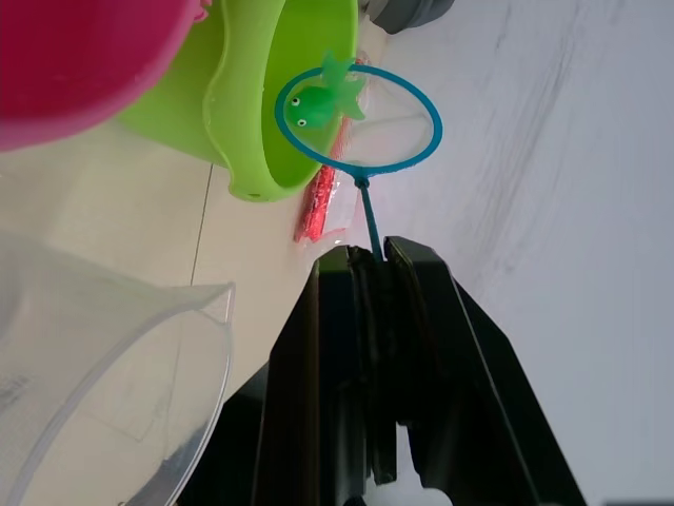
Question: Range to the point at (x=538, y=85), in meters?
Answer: 0.614 meters

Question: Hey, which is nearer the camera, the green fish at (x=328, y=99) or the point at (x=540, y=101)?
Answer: the green fish at (x=328, y=99)

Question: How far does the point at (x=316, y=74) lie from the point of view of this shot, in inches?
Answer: 7.0 inches

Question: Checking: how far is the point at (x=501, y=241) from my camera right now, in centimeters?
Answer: 67.2 centimeters

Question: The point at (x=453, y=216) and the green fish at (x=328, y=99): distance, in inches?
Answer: 21.4 inches

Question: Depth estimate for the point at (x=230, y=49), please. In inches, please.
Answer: 5.8 inches

